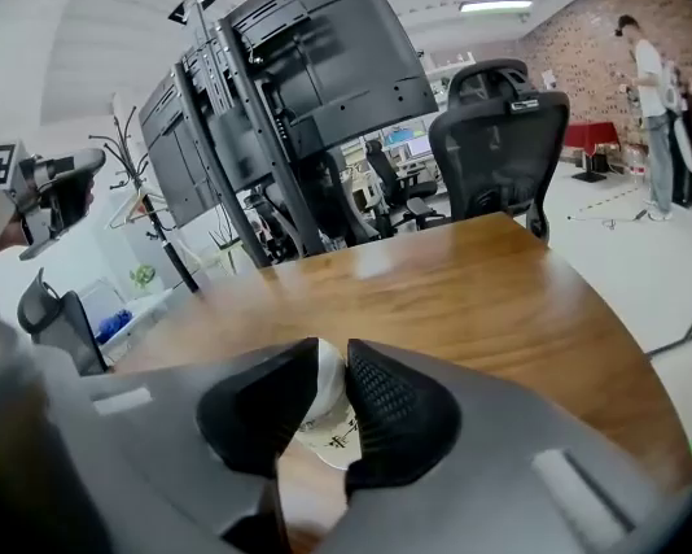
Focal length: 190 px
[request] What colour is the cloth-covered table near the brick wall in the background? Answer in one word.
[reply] Red
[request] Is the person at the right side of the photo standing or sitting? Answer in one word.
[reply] Standing
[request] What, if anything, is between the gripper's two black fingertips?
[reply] A rounded white object with dark markings is between the fingertips.
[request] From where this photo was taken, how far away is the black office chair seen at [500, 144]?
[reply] 0.378 metres.
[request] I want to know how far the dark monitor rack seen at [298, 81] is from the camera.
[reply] 0.367 metres.
